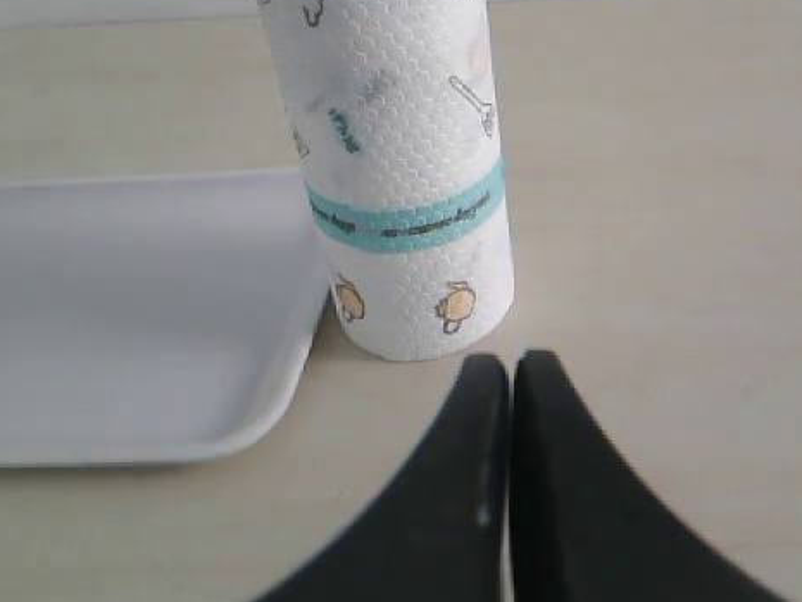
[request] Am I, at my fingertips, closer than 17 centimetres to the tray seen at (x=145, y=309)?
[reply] no
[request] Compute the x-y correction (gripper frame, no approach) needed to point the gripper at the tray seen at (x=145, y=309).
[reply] left: 17.3 centimetres, down: 12.4 centimetres
